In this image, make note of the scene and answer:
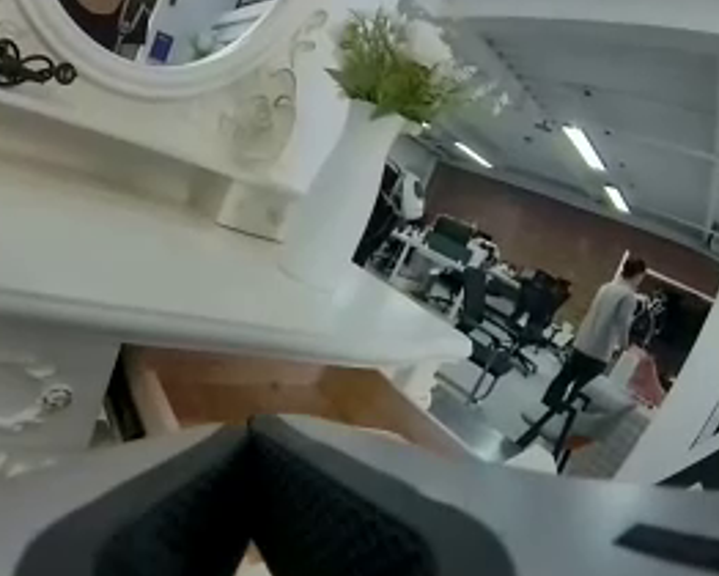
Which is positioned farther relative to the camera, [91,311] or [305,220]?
[305,220]

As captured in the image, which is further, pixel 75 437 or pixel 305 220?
pixel 305 220

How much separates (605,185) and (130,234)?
21.073 ft

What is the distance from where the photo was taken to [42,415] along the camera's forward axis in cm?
25.1

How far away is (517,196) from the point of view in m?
6.33

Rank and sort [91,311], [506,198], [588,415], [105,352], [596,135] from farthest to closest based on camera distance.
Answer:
[506,198]
[596,135]
[588,415]
[105,352]
[91,311]

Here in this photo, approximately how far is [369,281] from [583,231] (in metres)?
6.17

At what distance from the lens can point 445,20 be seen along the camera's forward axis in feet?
9.50

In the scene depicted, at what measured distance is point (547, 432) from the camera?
7.589 feet

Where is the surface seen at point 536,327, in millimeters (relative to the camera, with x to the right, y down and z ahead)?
(2142, 510, 5149)

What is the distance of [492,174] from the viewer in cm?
610.1

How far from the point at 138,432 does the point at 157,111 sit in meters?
0.48

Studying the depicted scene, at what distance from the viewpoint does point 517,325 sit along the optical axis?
16.841 feet

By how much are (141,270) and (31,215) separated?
0.12 metres

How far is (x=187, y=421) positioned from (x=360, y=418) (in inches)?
8.77

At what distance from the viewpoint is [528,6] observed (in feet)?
7.88

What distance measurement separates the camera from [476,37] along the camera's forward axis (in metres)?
3.21

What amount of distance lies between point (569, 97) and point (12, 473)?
16.277 feet

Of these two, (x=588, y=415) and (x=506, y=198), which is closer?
(x=588, y=415)

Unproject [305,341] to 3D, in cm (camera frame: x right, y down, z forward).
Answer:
(-4.6, 4.9, 37.3)

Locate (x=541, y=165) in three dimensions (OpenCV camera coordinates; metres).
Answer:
(2.646, -1.631, 5.767)

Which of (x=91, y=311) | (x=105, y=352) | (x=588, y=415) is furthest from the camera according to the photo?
(x=588, y=415)

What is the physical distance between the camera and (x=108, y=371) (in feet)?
0.91
